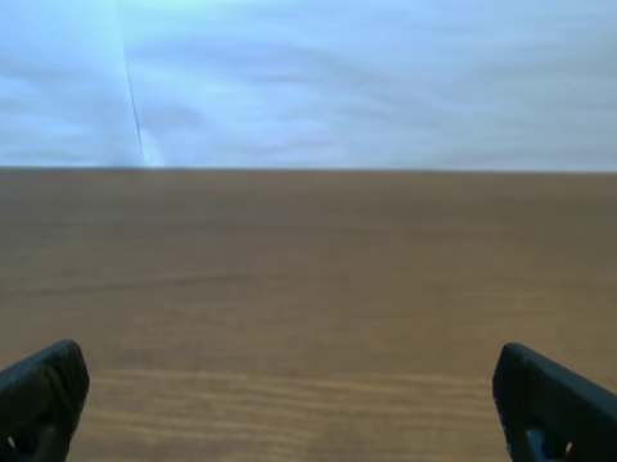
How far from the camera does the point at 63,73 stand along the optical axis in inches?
21.96

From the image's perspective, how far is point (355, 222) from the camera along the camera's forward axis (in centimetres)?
50.4

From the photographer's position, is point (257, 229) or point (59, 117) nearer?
point (257, 229)

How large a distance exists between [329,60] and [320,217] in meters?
0.21

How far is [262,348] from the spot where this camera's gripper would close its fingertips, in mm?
244

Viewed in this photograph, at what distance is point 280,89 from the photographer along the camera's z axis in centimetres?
57.5

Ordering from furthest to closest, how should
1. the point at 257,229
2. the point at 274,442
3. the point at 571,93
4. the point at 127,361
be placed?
the point at 571,93 > the point at 257,229 > the point at 127,361 > the point at 274,442

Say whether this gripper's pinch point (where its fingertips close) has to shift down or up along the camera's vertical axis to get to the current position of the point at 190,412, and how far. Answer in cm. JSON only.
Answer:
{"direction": "down", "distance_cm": 9.2}

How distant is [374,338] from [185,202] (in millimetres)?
312

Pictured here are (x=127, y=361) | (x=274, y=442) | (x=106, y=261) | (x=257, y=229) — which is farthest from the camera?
(x=257, y=229)

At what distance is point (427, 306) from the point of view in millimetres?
383

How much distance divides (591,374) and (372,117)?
403 millimetres

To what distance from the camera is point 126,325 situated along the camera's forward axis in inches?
13.77

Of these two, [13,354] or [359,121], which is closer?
[13,354]

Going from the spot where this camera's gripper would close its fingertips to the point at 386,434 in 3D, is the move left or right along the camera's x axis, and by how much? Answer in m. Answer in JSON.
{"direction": "right", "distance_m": 0.055}

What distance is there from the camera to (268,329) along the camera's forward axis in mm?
351

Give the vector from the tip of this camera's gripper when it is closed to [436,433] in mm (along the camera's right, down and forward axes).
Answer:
(88, 100, 177)

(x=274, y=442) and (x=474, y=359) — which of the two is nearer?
(x=274, y=442)

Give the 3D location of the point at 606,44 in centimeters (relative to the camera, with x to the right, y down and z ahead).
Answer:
(37.2, -23.5, 54.8)

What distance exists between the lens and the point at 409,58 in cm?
55.4

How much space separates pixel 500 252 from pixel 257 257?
25.8 centimetres

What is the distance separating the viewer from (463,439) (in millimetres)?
273

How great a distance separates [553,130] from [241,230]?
46.3 centimetres

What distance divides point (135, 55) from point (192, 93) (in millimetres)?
85

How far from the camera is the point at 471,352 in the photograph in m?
0.34

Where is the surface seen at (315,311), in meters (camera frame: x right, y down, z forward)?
(0.006, 0.071, 0.372)

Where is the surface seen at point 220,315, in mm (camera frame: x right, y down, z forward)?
(-77, 74, 364)
